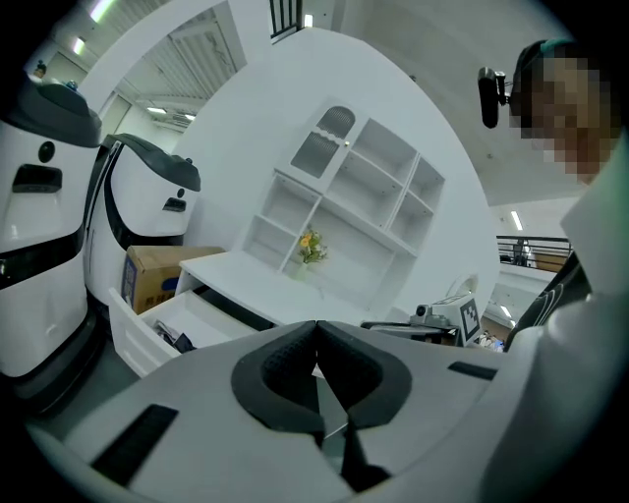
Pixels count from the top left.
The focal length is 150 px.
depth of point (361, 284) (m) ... 1.099
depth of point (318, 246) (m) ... 0.902
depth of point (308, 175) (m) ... 0.752
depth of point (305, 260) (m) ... 0.938
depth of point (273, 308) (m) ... 0.485
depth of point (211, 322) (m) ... 0.470
